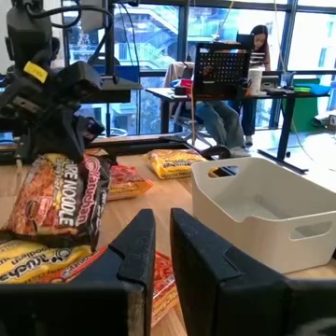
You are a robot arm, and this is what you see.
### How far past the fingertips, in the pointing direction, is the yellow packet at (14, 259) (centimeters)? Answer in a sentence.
The axial distance from the jaws to the yellow packet at (14, 259) is 17.5 cm.

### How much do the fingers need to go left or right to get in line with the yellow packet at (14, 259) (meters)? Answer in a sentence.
Laterally, the yellow packet at (14, 259) lies away from the gripper tips by 0.143 m left.

